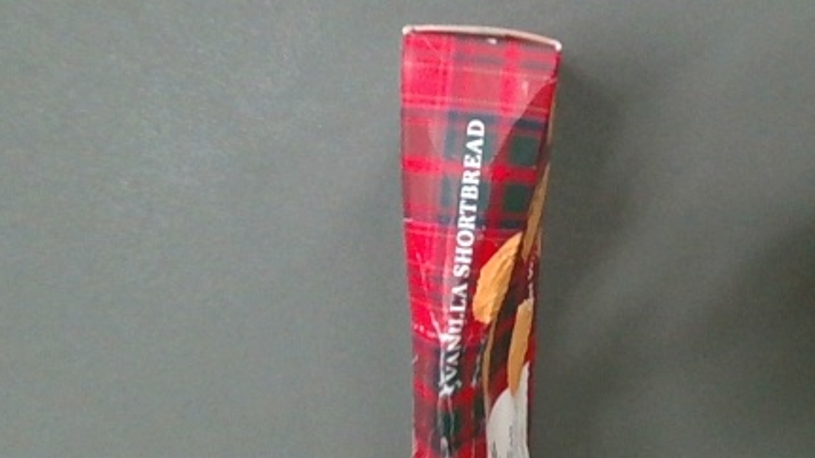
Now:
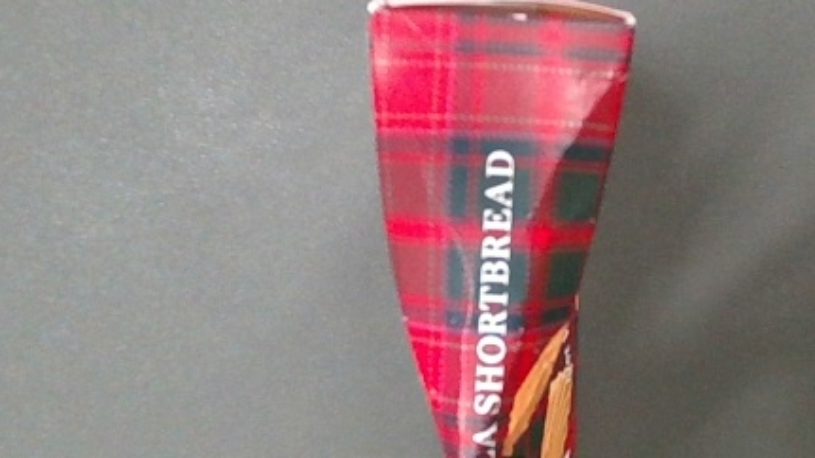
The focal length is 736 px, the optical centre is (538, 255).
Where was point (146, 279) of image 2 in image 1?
[211, 218]
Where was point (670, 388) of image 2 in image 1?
[604, 322]
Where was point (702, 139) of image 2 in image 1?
[635, 134]
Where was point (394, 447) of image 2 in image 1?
[392, 357]
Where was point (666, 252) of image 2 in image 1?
[605, 218]
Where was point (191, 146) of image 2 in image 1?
[252, 119]
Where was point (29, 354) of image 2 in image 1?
[118, 272]
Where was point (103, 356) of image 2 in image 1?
[174, 276]
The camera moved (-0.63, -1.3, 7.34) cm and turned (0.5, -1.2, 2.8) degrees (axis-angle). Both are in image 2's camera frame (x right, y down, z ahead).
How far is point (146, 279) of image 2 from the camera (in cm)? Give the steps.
In image 1: (211, 218)
Lens distortion: small
Corrected for the turn = (211, 218) rotated by (-0.5, 1.2, -2.8) degrees = (228, 240)
Shift in x = 228 - 146 = 82 px
Pixels from centre = 228 - 538 = -310 px
Depth = (focal length × move right - pixels from centre × move ahead) / shift = (736 × (-0.63) - (-310) × 7.34) / 82 = (-463.68 - (-2275.4)) / 82 = 1811.72 / 82 = 22.1 cm
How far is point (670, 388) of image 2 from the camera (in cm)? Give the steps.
In image 1: (604, 322)
Lens distortion: small
Corrected for the turn = (604, 322) rotated by (-0.5, 1.2, -2.8) degrees = (623, 325)
Shift in y = 325 - 388 = -63 px
Pixels from centre = 325 - 255 = 70 px
Depth = (focal length × move down - pixels from centre × move ahead) / shift = (736 × (-1.3) - 70 × 7.34) / (-63) = (-956.8 - 513.8) / (-63) = -1470.6 / (-63) = 23.3 cm
